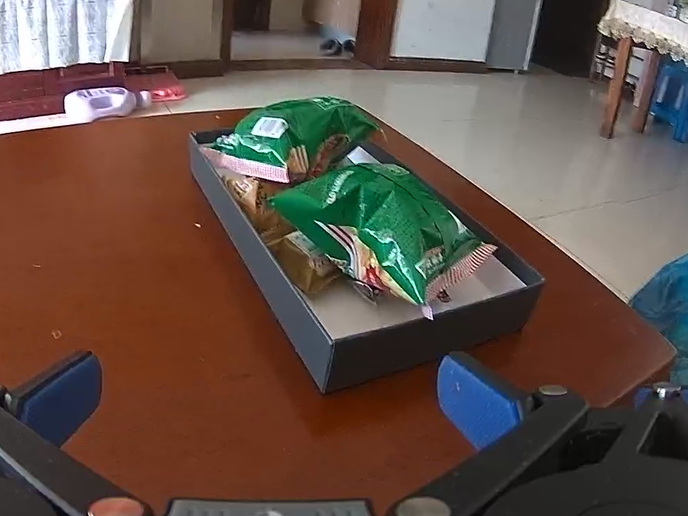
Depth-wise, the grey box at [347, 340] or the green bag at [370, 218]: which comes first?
the grey box
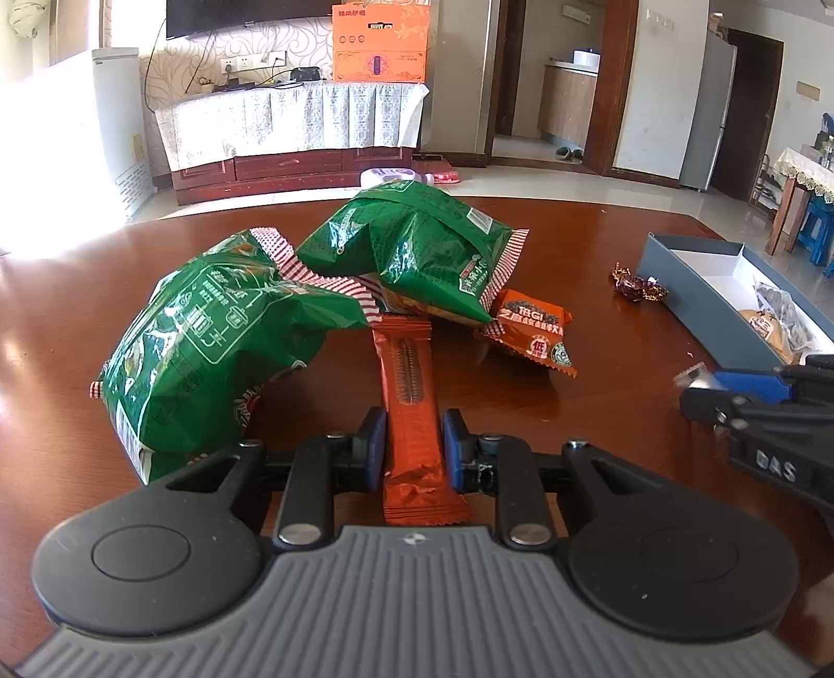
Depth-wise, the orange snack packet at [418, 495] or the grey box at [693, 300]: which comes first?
the orange snack packet
